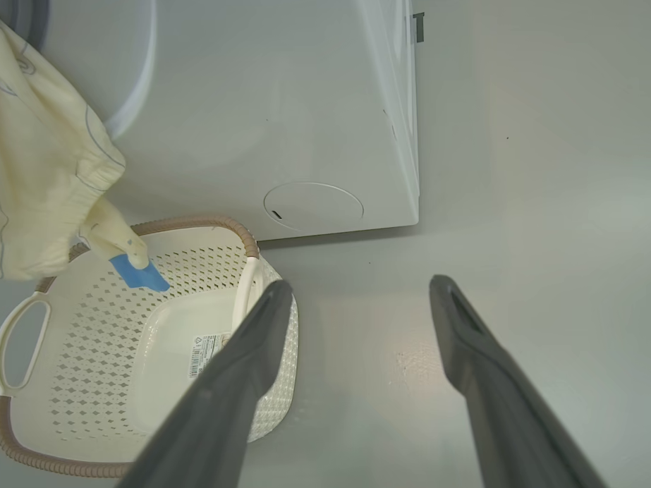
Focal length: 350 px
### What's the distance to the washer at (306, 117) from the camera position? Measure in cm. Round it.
25 cm

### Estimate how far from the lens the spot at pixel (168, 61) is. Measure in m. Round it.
0.22 m

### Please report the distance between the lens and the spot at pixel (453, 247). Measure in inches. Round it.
15 in

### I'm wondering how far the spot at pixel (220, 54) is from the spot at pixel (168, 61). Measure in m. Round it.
0.04 m

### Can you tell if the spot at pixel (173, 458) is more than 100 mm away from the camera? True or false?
false

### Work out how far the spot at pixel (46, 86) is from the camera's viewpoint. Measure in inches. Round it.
10 in

